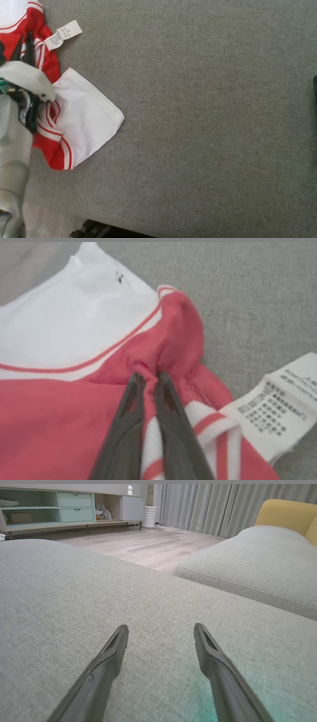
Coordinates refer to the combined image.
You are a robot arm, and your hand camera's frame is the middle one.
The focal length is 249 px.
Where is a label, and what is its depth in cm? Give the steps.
Pixel: (296, 397)
Endpoints: (266, 374), (312, 427)
Size in the image = √((312 − 266)² + (427 − 374)²) = 70 px
Actual size ≈ 3.1 cm
Depth = focal length × actual size / size in the image = 249 × 3.1 / 70 = 11.0 cm
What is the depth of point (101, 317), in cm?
16.3
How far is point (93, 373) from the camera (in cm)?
13.5
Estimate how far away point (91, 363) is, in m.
0.144
